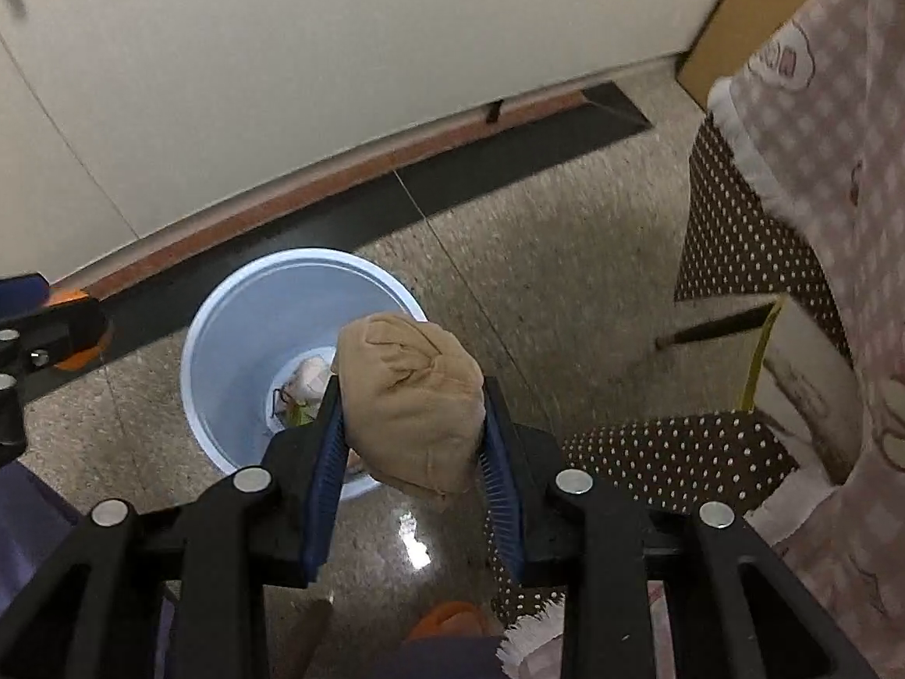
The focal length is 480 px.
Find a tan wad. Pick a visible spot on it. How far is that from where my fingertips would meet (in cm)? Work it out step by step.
Where the fingertips would meet: at (418, 402), depth ≈ 12.9 cm
Tan wad: at (412, 403), depth ≈ 10.3 cm
Forward = object depth - fingertip depth = 10.3 - 12.9 = -2.6 cm
Right of the fingertips ≈ -0.2 cm
Down from the fingertips ≈ -0.7 cm
Straight-line distance = √(forward² + right² + down²) = √((-2.6)² + (-0.2)² + (-0.7)²) = 2.7 cm
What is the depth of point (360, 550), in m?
0.579
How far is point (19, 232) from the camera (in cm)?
49.8
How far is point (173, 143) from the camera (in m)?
0.549
